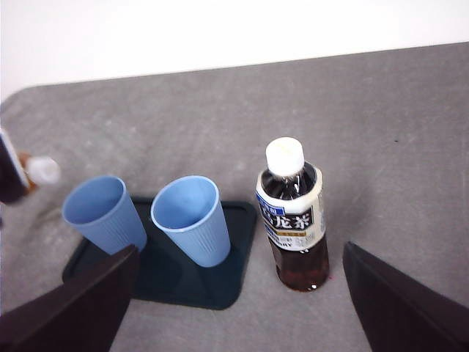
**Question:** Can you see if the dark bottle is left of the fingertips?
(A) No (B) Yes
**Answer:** (A) No

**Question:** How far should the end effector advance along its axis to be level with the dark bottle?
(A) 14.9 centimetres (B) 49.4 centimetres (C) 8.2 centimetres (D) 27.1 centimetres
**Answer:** (A) 14.9 centimetres

